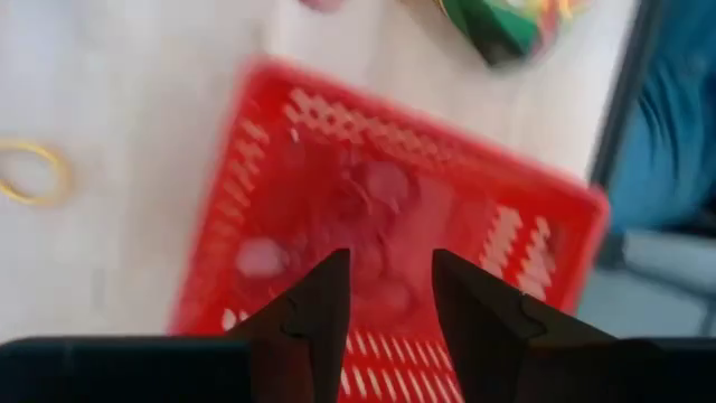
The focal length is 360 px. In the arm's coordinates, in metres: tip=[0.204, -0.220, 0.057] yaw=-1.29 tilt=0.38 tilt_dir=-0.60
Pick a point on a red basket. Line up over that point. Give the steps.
Red basket: pixel (347, 175)
Going straight down, the gripper lands at: (341, 229)
Gap right in the picture ≈ 0.003 m
Gap up in the picture ≈ 0.026 m
Picture right, in the arm's axes = (cos(yaw), sin(yaw)) = (cos(-1.29), sin(-1.29)) = (0.277, -0.961)
Picture up, in the arm's axes = (-sin(yaw), cos(yaw)) = (0.961, 0.277)
Move = gap right * picture right + gap up * picture up = 0.003 * (0.277, -0.961) + 0.026 * (0.961, 0.277) = (0.026, 0.004) m
Target = tip + move = (0.204, -0.220) + (0.026, 0.004) = (0.230, -0.216) m
Length of the move = sqrt(0.026^2 + 0.004^2) = 0.026 m
Already lined up (within 0.02 m)? 0.026 >= 0.02, so no
